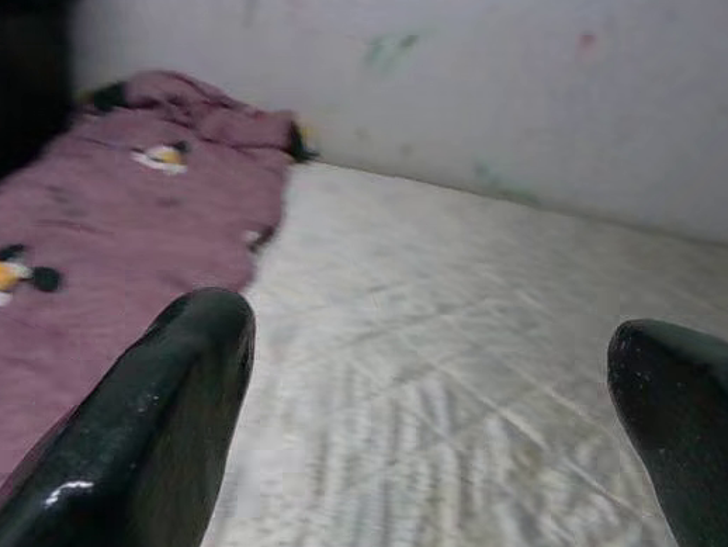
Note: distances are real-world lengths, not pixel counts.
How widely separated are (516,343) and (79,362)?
1.809 ft

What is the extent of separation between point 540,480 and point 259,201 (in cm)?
65.0

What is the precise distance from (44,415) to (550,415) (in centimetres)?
54.0

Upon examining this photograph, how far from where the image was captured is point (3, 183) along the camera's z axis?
36.05 inches

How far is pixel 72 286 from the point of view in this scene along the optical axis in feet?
2.346

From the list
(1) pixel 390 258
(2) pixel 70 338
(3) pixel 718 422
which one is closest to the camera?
(3) pixel 718 422

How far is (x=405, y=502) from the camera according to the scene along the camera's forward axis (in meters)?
0.537

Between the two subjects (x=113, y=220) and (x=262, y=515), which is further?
(x=113, y=220)

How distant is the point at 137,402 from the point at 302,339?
67.4 centimetres

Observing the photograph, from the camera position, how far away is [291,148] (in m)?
1.264

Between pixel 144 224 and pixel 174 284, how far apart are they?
16.7 cm

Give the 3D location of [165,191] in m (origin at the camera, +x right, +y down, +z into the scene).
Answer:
(-0.326, -0.134, 0.967)

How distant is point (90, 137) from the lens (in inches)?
43.12

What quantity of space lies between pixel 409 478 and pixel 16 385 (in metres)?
0.387

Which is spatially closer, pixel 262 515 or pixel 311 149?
pixel 262 515

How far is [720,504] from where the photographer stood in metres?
0.068

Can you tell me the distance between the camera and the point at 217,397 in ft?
0.276

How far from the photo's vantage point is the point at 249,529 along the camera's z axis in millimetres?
489

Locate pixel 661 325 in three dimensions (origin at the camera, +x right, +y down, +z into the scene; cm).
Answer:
(4.9, 0.9, 9.1)

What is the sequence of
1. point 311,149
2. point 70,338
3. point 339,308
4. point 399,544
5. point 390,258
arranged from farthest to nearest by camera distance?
point 311,149 → point 390,258 → point 339,308 → point 70,338 → point 399,544

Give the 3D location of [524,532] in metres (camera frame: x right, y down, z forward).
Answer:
(0.153, 0.246, 0.527)

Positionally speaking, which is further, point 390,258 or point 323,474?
point 390,258

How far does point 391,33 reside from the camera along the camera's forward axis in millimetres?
1222
